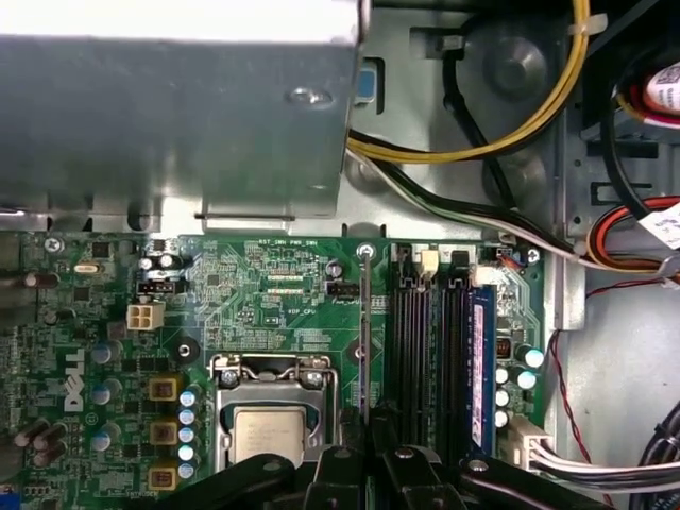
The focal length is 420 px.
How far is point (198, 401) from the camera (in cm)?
17.5
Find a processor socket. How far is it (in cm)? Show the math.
Pixel: (266, 431)
Edge pixels: (215, 413), (338, 405)
Size in the image = sqrt((338 - 215)**2 + (413 - 405)**2) = 123 px
Physical size ~ 5.1 cm
Depth = focal length * physical size / size in the image = 420 * 5.1 / 123 = 17.4 cm
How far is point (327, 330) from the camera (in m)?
0.182
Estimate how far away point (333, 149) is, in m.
0.077
